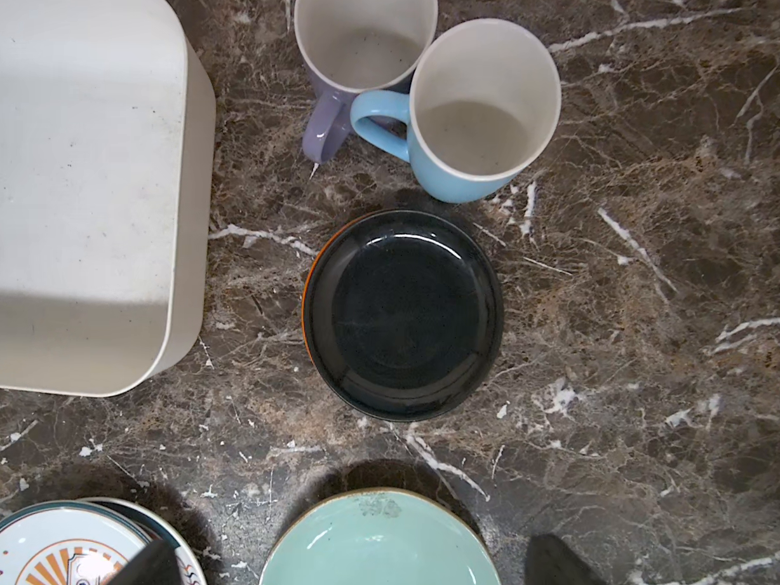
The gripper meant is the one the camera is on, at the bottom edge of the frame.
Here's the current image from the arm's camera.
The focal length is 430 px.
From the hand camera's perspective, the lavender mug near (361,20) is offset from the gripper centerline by 12.9 cm up.
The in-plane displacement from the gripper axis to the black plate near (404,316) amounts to 4.3 cm right and 6.5 cm down.
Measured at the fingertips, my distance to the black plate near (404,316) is 25.4 cm.
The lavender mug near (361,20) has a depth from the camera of 31.2 cm.
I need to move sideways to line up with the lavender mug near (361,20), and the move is 0.9 cm right.
